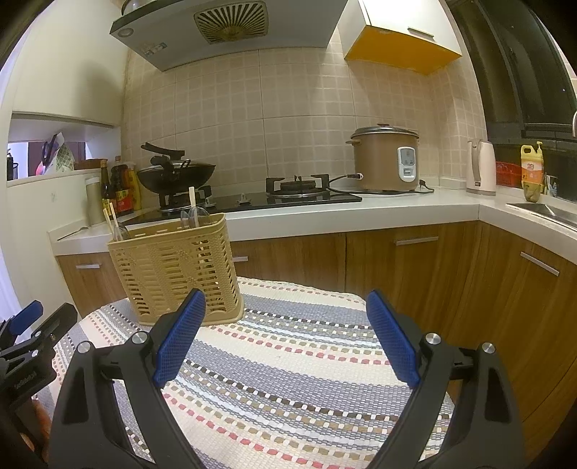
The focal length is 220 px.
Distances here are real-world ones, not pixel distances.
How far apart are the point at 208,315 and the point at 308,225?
27.5cm

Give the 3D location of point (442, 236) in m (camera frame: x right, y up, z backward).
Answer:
(0.433, -0.005, -0.513)

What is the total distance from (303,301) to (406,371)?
27.2cm

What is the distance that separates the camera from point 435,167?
1018mm

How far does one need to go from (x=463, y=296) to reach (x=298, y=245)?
0.624 meters

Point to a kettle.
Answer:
(481, 167)

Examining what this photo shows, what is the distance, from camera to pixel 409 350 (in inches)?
2.55

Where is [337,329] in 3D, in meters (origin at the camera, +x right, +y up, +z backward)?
(0.063, -0.120, -0.260)

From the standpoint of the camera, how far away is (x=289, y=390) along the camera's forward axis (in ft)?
0.593

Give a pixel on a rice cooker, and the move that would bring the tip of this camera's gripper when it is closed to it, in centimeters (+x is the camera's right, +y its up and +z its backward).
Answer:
[386, 158], offset (34.1, 29.8, -55.2)

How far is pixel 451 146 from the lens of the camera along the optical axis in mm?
871

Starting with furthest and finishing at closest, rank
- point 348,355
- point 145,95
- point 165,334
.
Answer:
point 145,95 > point 348,355 > point 165,334

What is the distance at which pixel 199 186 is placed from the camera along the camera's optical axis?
2.467 feet

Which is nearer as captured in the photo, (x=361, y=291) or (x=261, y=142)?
(x=361, y=291)

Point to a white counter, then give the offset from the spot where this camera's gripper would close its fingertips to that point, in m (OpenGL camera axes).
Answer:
(360,213), offset (0.159, 0.084, -0.342)

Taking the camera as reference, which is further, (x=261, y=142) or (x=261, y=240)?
(x=261, y=142)

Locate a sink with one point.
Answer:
(547,211)

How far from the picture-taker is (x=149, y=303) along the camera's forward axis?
10.76 inches

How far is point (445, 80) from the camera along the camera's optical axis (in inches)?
29.16

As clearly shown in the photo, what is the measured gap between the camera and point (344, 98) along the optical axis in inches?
36.19

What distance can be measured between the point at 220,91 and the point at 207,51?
9.80 inches
